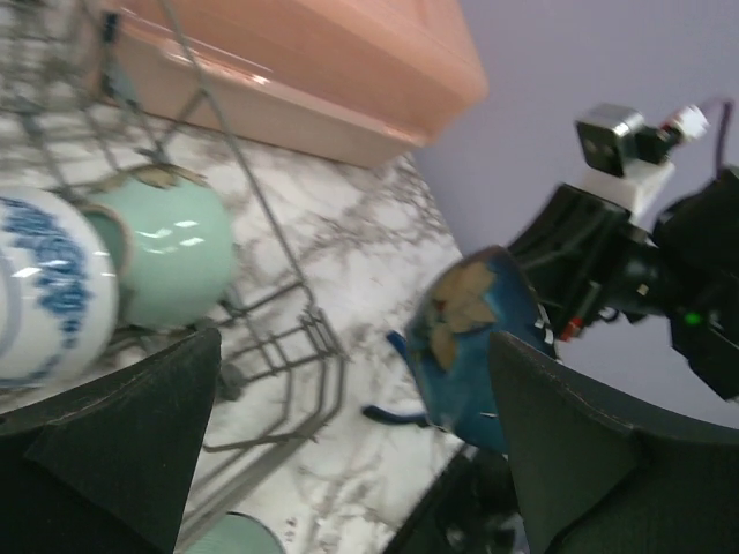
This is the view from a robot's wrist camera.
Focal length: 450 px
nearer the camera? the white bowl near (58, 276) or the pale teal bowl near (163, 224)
white bowl

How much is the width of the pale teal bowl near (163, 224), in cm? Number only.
7.8

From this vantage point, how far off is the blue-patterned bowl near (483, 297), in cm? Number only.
23.1

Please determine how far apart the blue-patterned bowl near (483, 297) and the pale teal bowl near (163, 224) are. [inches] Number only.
7.8

